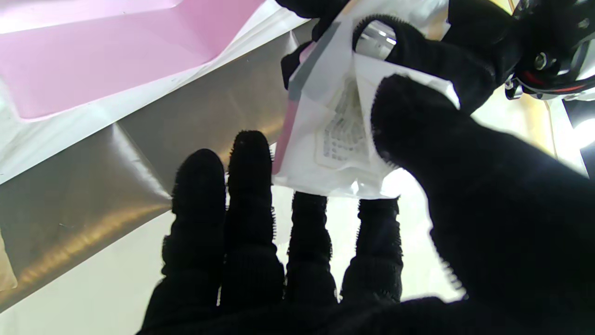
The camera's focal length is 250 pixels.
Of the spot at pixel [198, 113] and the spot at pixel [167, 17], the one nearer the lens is the spot at pixel [167, 17].
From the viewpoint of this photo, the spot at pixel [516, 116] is 806 mm away.
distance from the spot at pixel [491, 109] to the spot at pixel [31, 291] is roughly 1154 mm
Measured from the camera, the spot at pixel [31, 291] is 398 mm away.
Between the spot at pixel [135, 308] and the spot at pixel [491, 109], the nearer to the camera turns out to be the spot at pixel [135, 308].
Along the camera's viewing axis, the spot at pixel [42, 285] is 403 mm out.
